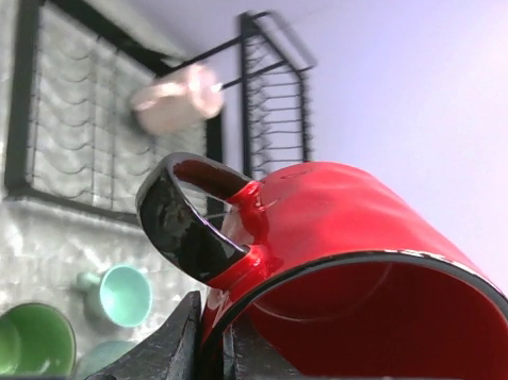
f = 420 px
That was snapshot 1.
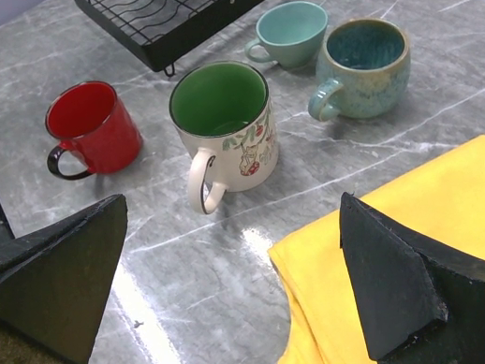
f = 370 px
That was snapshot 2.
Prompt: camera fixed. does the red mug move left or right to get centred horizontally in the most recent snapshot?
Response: right

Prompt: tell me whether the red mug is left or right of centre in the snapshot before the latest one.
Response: right

